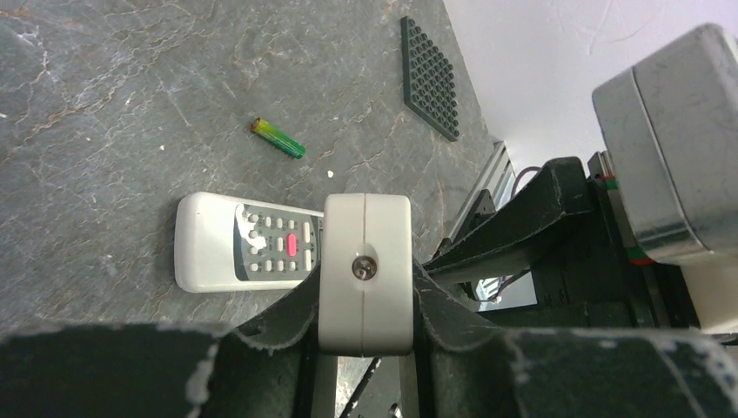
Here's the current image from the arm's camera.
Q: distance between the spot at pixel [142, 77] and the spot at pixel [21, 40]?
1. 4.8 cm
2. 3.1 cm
1.
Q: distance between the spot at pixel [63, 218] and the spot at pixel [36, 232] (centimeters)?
1.1 cm
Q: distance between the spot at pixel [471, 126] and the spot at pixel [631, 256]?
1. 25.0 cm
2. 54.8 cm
2.
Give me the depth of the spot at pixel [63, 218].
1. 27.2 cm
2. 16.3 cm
2.
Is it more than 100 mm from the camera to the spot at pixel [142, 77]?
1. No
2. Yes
2.
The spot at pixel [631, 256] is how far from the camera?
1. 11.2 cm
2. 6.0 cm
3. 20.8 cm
1.
